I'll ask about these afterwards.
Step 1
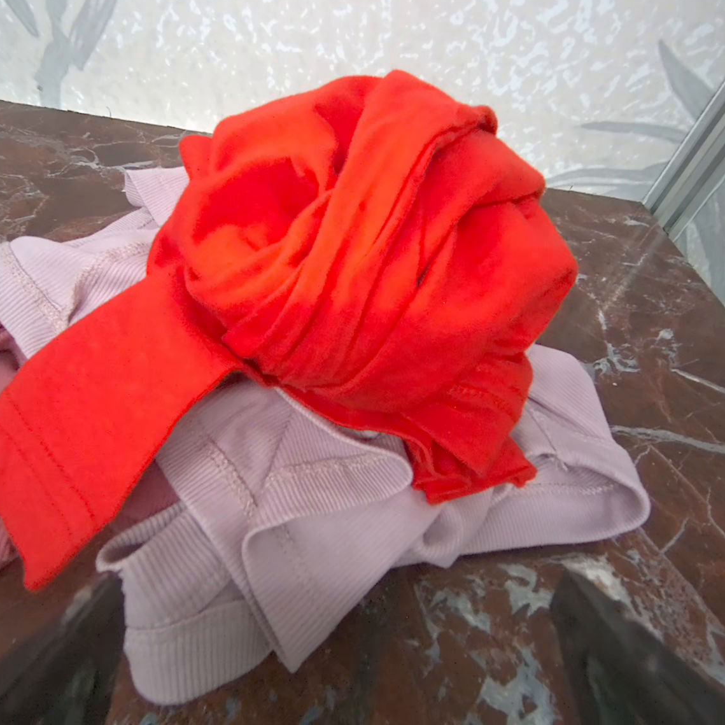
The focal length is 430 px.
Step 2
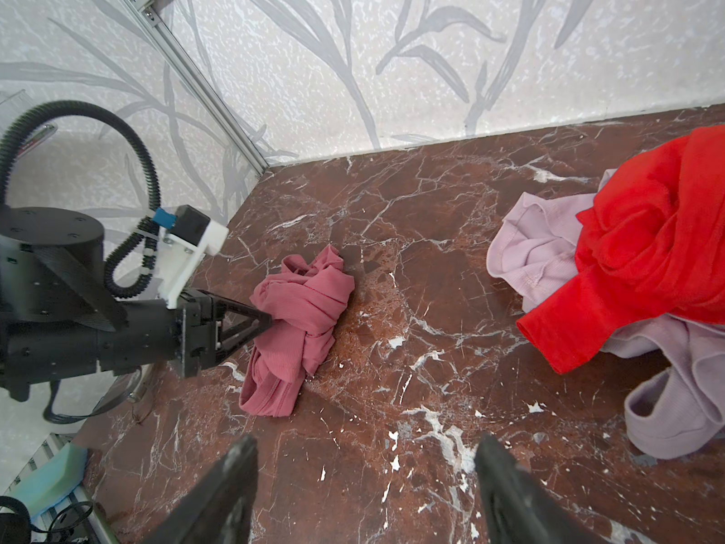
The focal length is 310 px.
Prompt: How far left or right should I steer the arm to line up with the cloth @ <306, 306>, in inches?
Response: 2.7 to the left

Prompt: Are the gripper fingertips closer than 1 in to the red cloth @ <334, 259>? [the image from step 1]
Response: no

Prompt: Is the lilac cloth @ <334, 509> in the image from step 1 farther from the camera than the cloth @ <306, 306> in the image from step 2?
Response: no

